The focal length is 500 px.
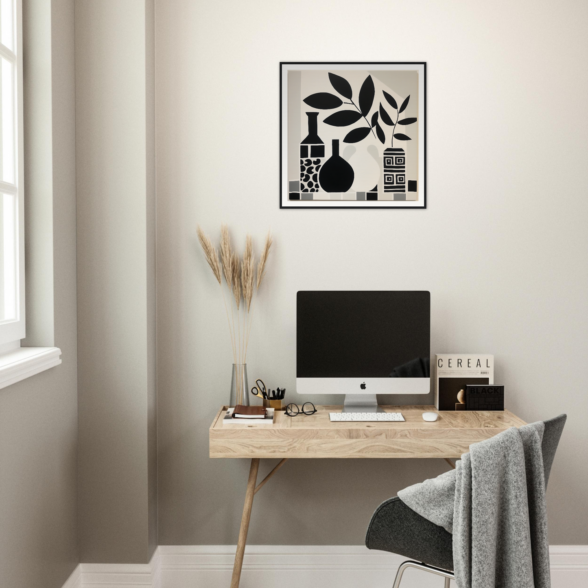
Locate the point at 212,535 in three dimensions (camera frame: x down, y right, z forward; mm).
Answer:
(1077, -363, 2223)

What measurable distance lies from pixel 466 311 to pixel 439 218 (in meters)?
0.43

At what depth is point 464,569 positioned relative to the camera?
131 cm

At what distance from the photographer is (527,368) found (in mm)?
2205

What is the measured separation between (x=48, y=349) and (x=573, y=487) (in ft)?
7.39

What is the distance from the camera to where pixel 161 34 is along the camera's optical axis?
7.11ft

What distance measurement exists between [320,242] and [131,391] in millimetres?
1017

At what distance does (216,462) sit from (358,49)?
6.32ft

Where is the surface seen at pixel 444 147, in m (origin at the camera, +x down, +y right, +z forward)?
(-0.65, 0.66, 2.19)

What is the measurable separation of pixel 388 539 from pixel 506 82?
1906 mm

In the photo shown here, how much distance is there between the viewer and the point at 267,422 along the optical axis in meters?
1.90

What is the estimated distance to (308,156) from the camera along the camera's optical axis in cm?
219

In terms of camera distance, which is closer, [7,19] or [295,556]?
[7,19]

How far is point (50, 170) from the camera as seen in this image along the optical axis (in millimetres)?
1795

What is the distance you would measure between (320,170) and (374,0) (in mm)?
767

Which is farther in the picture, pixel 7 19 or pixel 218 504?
pixel 218 504

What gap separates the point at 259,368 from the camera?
7.27 feet

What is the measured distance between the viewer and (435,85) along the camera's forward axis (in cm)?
218

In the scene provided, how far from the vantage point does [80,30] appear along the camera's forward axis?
79.0 inches

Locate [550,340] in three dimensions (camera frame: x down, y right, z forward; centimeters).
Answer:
(21, 113, 220)

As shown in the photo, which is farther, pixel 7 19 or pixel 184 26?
pixel 184 26
